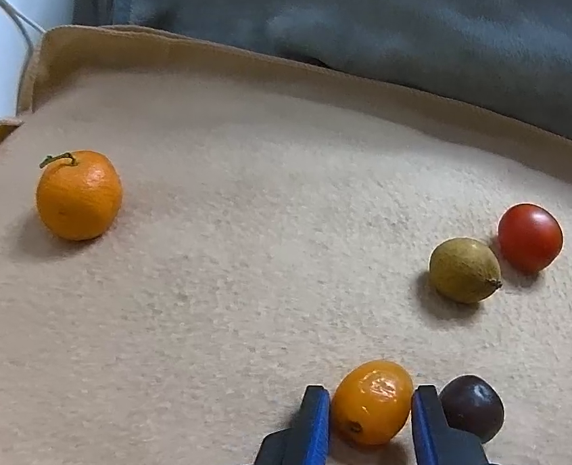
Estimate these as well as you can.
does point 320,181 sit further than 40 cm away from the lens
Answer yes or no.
no
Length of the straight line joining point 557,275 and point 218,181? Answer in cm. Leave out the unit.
17.2
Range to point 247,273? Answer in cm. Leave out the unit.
15.4
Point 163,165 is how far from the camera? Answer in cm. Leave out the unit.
19.2
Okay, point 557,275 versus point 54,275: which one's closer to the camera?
point 54,275
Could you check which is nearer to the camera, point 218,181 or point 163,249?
point 163,249
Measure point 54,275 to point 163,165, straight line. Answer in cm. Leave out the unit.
7.5
